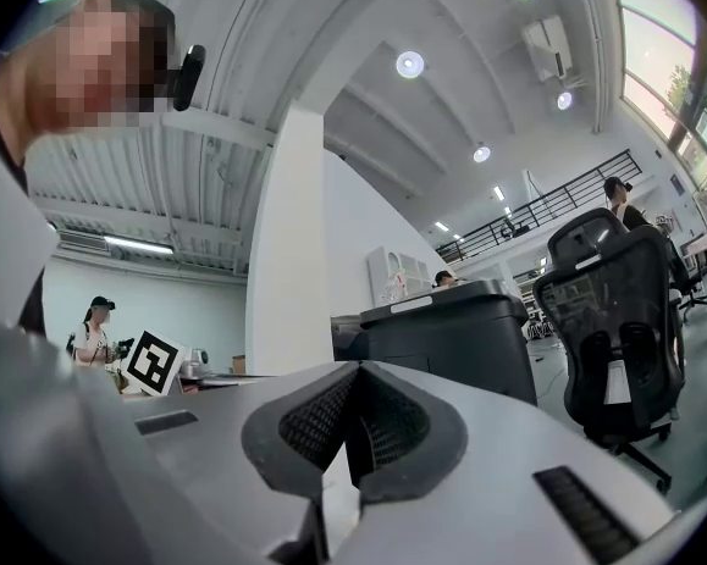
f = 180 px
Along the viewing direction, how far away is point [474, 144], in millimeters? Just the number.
3730
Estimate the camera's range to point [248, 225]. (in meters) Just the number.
2.140
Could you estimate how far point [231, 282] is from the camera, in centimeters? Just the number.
345.2
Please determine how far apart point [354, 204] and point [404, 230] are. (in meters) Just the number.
1.098
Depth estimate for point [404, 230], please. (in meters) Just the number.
3.078
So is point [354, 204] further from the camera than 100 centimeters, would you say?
Yes
